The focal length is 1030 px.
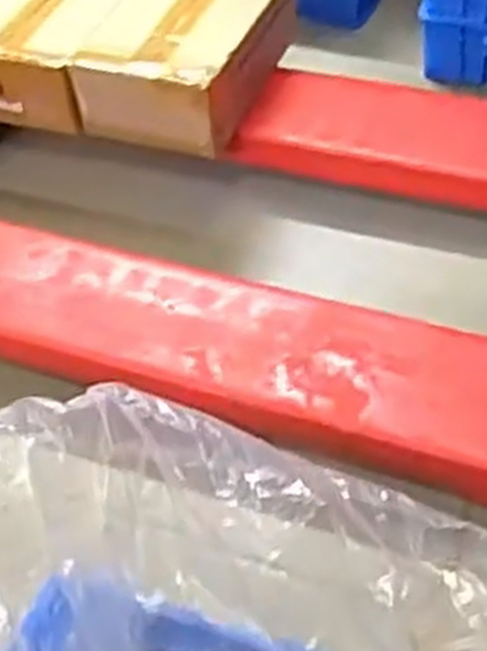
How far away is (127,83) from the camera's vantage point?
1261 millimetres

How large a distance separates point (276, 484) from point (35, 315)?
45.6 cm

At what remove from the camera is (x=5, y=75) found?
4.306 ft

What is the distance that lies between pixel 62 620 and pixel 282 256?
676mm

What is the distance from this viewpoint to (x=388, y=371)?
1.04 metres

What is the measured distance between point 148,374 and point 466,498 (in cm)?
34.4

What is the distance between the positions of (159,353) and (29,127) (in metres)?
0.44

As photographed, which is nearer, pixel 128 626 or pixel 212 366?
pixel 128 626

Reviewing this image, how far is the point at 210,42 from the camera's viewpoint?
1252mm

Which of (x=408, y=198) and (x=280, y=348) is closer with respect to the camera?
(x=280, y=348)

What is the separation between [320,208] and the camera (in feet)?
4.37

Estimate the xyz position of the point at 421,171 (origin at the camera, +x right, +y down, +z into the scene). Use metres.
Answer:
(0.224, -0.194, 1.283)

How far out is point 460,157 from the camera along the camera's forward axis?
4.168 ft

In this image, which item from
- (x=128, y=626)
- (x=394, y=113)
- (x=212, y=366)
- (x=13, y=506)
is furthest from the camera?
(x=394, y=113)

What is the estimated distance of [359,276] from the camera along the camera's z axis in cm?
131.0

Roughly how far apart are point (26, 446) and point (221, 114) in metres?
0.61

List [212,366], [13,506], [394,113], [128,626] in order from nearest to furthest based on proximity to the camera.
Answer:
1. [13,506]
2. [128,626]
3. [212,366]
4. [394,113]

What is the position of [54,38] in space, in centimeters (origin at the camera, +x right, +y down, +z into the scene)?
(-23.8, -36.1, 128.9)

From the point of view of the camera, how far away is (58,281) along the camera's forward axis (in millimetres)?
1178

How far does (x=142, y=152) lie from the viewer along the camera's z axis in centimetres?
137.0

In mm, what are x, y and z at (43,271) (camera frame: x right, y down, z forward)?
(-228, -64, 1191)

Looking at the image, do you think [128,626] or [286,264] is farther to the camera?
[286,264]

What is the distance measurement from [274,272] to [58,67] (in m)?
0.38
